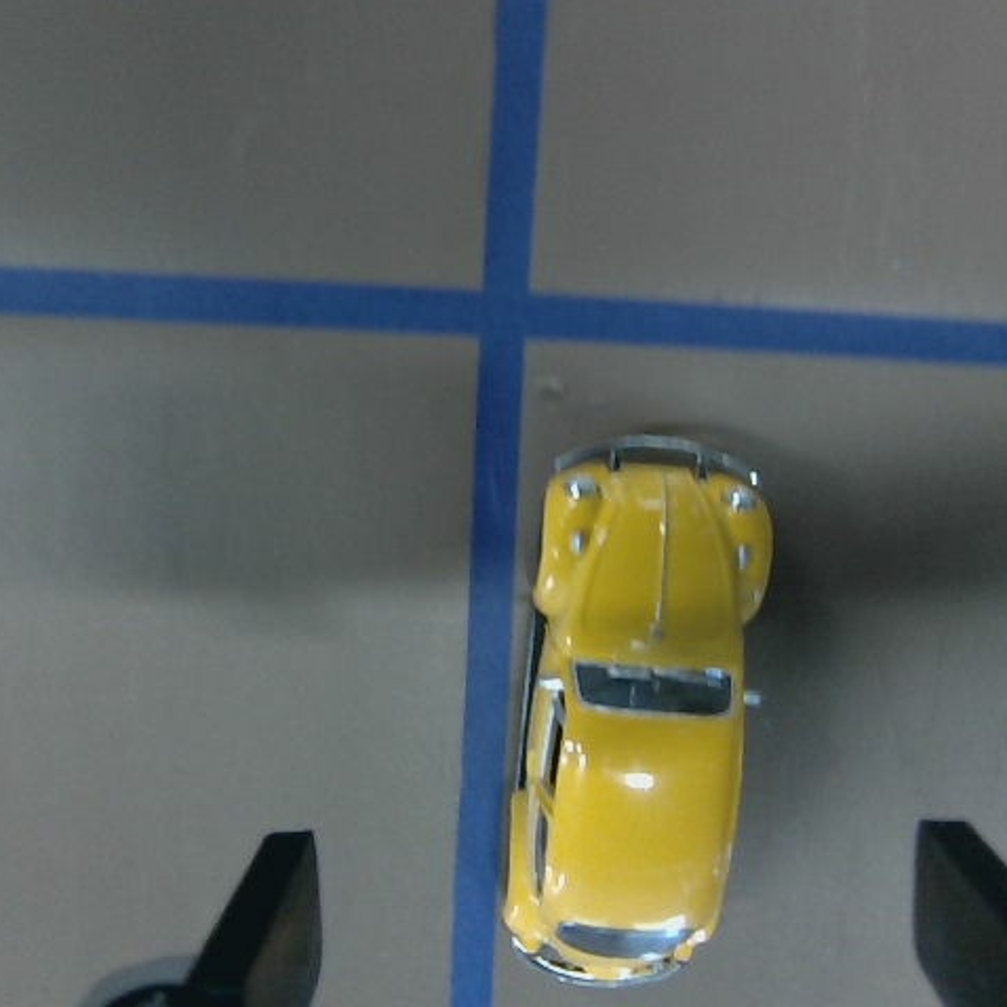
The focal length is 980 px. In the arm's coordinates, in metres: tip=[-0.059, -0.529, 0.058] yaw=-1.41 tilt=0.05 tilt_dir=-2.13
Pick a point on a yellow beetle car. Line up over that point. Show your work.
Yellow beetle car: at (656, 534)
Where the gripper would land: (593, 786)
Gap right in the image ≈ 0.014 m
Gap up in the image ≈ 0.045 m
Image right, in the arm's axes = (cos(yaw), sin(yaw)) = (cos(-1.41), sin(-1.41)) = (0.160, -0.987)
Image up, in the arm's axes = (-sin(yaw), cos(yaw)) = (0.987, 0.160)
Move = gap right * image right + gap up * image up = 0.014 * (0.160, -0.987) + 0.045 * (0.987, 0.160) = (0.047, -0.007) m
Goal = tip + move = (-0.059, -0.529) + (0.047, -0.007) = (-0.012, -0.536) m
Distance to move = sqrt(0.047^2 + (-0.007)^2) = 0.048 m
Lined up before moving (within 0.02 m)? 0.048 >= 0.02, so no
